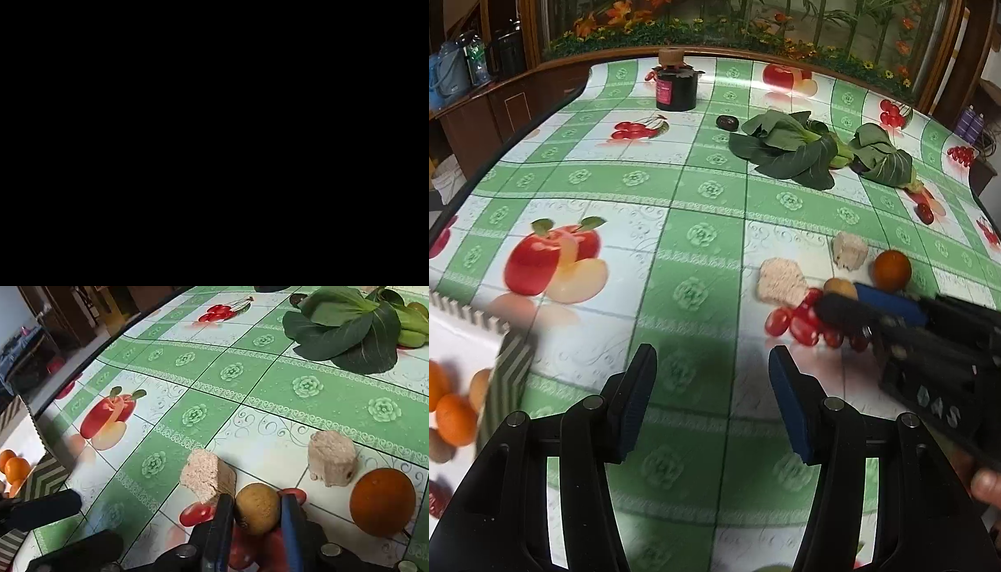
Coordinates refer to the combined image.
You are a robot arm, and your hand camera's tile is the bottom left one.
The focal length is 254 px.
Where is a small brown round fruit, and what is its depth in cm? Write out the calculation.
Location: (257, 508)
Endpoints: (253, 536), (261, 482)
Apparent span = √((261 − 253)² + (536 − 482)²) = 55 px
True span ≈ 2.6 cm
Depth = focal length × true span / apparent span = 254 × 2.6 / 55 = 12.0 cm
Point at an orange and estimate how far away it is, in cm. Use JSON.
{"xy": [382, 502], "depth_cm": 9.3}
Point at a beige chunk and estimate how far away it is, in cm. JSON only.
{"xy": [207, 475], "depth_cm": 13.3}
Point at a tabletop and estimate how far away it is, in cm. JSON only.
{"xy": [332, 401], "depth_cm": 16.7}
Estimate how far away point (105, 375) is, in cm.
29.5
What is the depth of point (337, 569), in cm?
6.9
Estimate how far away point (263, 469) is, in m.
0.15
